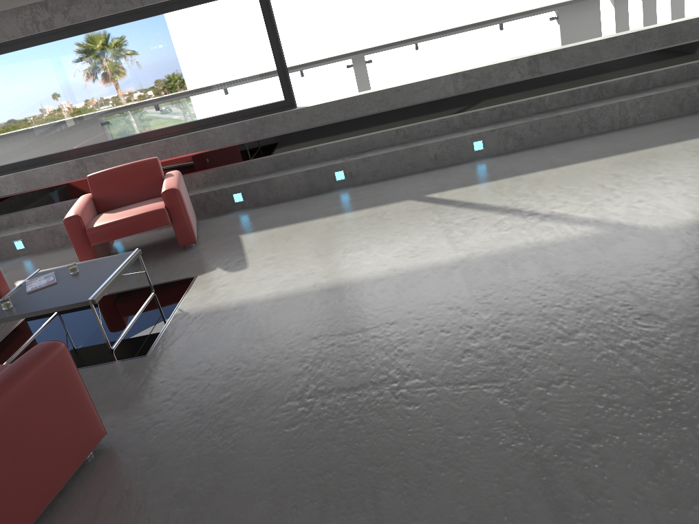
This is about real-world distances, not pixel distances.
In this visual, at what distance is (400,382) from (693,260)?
6.73 ft

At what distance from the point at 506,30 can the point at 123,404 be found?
314 inches

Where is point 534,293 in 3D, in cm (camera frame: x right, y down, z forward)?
(118, 20, 388)

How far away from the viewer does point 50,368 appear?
3059 millimetres

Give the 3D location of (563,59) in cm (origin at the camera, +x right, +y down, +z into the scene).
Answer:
(249, -235, 708)

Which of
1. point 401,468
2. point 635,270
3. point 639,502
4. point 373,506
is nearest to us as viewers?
point 639,502

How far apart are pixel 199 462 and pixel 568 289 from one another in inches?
94.9

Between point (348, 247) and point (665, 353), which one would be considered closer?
point (665, 353)

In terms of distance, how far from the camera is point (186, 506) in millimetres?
2788

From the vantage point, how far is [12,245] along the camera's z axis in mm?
7683

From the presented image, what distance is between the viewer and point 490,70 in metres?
7.14

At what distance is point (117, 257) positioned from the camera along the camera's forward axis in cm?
521

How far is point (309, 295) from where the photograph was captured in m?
4.64

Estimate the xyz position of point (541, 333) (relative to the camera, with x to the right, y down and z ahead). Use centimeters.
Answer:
(109, 40, 345)

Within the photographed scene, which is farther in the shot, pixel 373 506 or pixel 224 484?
pixel 224 484

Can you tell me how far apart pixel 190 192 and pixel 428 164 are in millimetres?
2924

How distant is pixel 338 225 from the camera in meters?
6.04

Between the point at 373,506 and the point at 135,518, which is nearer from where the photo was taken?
the point at 373,506

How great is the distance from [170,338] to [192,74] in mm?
4115

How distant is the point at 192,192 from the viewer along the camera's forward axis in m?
7.50

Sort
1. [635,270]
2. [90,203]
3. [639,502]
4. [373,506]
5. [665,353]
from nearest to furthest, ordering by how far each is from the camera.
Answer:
1. [639,502]
2. [373,506]
3. [665,353]
4. [635,270]
5. [90,203]

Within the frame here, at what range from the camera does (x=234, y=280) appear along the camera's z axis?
5.29 metres

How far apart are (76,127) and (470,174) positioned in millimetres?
4921
